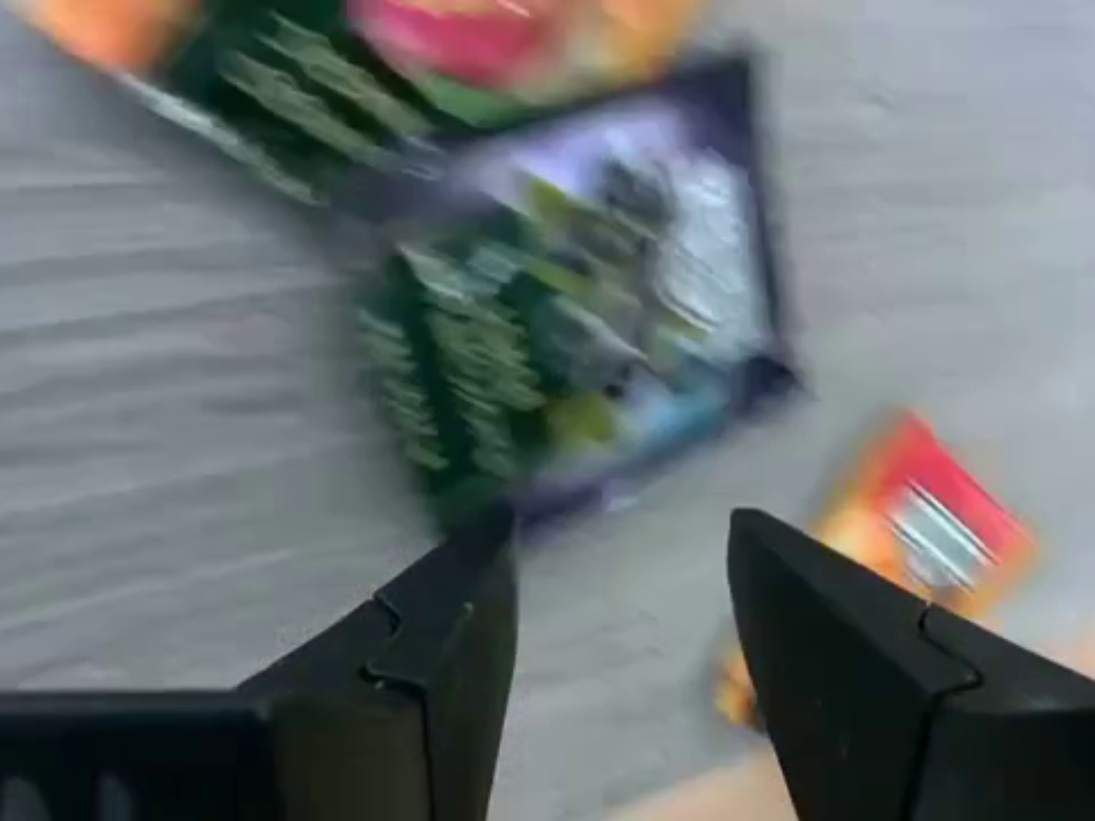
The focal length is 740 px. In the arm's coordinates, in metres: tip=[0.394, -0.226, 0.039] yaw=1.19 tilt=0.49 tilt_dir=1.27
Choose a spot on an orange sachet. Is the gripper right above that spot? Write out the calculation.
Orange sachet: pixel (920, 537)
Spot straight below the gripper: (559, 485)
Error right in the picture ≈ 0.096 m
Error up in the picture ≈ -0.032 m
Picture right, in the arm's axes = (cos(yaw), sin(yaw)) = (cos(1.19), sin(1.19)) = (0.372, 0.928)
Picture up, in the arm's axes = (-sin(yaw), cos(yaw)) = (-0.928, 0.372)
Move = error right × picture right + error up × picture up = 0.096 × (0.372, 0.928) + (-0.032) × (-0.928, 0.372) = (0.065, 0.077) m
New position = tip + move = (0.394, -0.226) + (0.065, 0.077) = (0.459, -0.149) m
Length of the move = √(0.065² + 0.077²) = 0.101 m
Lined up (within 0.02 m)? 0.101 ≥ 0.02, so no
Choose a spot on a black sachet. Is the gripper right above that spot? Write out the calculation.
Black sachet: pixel (569, 320)
Spot straight below the gripper: (559, 485)
Error right in the picture ≈ 0.002 m
Error up in the picture ≈ 0.029 m
Picture right, in the arm's axes = (cos(yaw), sin(yaw)) = (cos(1.19), sin(1.19)) = (0.372, 0.928)
Picture up, in the arm's axes = (-sin(yaw), cos(yaw)) = (-0.928, 0.372)
Move = error right × picture right + error up × picture up = 0.002 × (0.372, 0.928) + 0.029 × (-0.928, 0.372) = (-0.026, 0.013) m
New position = tip + move = (0.394, -0.226) + (-0.026, 0.013) = (0.368, -0.213) m
Length of the move = √((-0.026)² + 0.013²) = 0.029 m
Lined up (within 0.02 m)? 0.029 ≥ 0.02, so no
